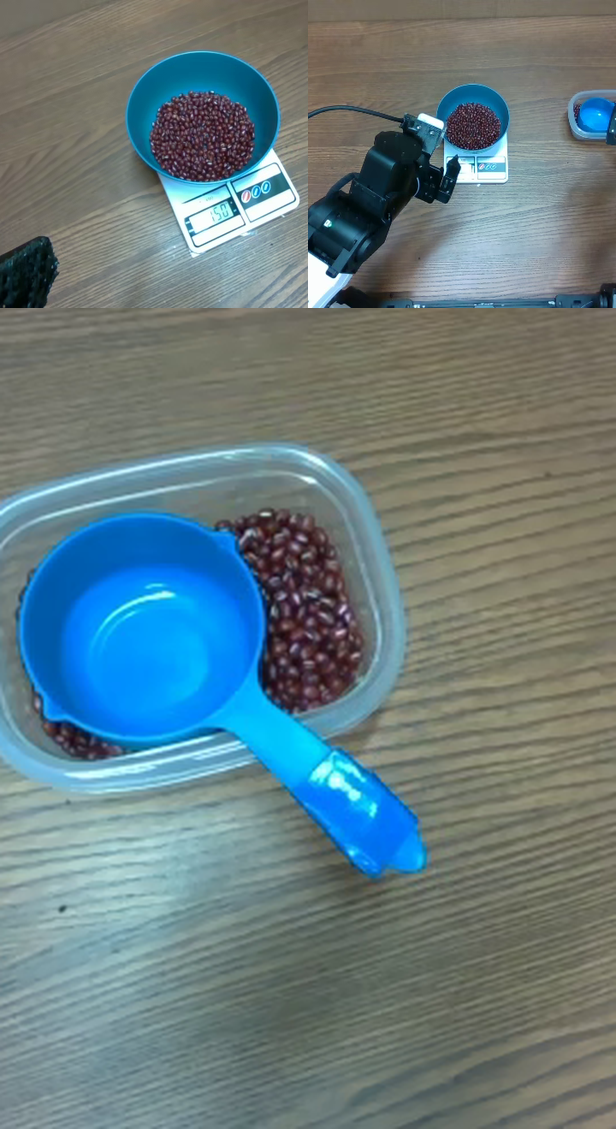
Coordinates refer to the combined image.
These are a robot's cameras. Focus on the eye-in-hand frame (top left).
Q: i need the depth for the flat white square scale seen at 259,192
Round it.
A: Approx. 34 cm.
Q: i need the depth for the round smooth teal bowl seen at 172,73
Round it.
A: Approx. 35 cm.
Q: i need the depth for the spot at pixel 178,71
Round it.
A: Approx. 35 cm.
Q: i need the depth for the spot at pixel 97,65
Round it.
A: Approx. 48 cm.
